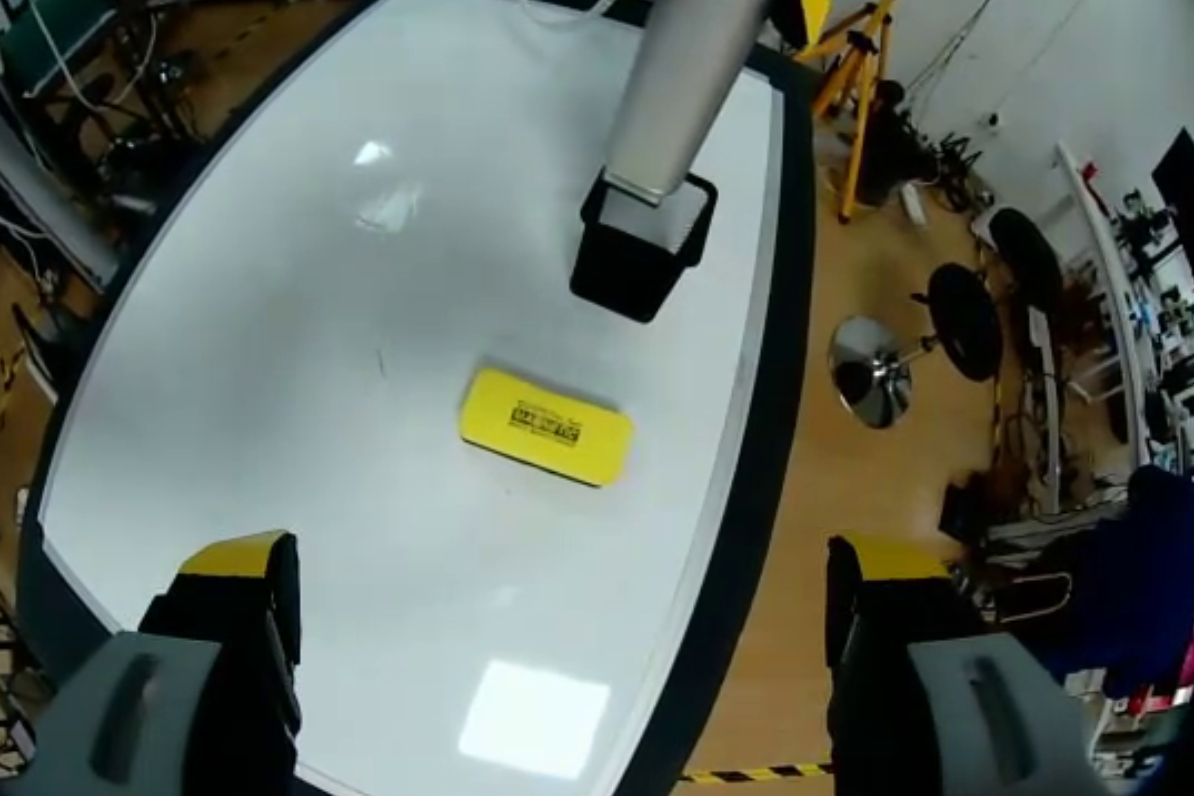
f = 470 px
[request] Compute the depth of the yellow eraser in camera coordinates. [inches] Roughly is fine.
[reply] 12 in
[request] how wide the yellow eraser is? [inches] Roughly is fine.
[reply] 2 in
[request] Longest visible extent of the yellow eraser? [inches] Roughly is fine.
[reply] 4 in
